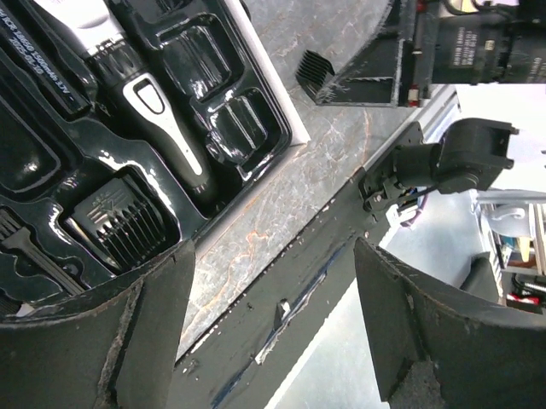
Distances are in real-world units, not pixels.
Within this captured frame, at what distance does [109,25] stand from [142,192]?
0.104m

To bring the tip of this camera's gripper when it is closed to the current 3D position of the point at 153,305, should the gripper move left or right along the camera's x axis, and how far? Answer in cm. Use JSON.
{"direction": "left", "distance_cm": 3.5}

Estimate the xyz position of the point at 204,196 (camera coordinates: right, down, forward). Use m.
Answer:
(-0.056, -0.007, 0.254)

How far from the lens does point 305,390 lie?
1.278 feet

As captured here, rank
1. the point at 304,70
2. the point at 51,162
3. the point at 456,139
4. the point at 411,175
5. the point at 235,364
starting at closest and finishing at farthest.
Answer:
1. the point at 51,162
2. the point at 235,364
3. the point at 304,70
4. the point at 456,139
5. the point at 411,175

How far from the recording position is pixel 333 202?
0.423 meters

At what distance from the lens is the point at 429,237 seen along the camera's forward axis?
0.603 meters

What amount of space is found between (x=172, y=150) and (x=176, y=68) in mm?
57

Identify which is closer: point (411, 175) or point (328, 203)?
point (328, 203)

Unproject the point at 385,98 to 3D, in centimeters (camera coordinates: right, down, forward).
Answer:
(9.5, -9.5, 29.5)

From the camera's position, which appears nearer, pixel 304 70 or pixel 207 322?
pixel 207 322

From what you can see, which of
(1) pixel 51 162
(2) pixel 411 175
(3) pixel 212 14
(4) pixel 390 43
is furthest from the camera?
(2) pixel 411 175

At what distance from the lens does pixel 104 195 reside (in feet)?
0.662

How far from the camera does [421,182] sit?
1.547 feet

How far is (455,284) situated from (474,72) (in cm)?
52.3

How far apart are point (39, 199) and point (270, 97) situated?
180 millimetres

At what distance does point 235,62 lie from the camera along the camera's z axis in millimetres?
259

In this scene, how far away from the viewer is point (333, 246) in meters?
0.422

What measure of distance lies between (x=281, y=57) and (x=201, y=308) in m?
0.270

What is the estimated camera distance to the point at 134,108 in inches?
8.34

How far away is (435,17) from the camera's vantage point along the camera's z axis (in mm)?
263

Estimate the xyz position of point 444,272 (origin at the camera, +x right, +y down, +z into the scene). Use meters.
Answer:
(0.327, 0.130, 0.648)

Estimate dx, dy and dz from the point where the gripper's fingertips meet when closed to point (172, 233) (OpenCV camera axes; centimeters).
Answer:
(-7.1, 0.0, 8.1)

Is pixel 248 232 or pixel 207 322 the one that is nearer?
pixel 207 322

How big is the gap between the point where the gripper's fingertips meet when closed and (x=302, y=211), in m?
0.239

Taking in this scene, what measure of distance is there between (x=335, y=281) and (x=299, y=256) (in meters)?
0.073

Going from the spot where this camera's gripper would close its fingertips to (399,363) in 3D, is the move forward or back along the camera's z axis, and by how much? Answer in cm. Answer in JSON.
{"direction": "back", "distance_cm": 5.5}
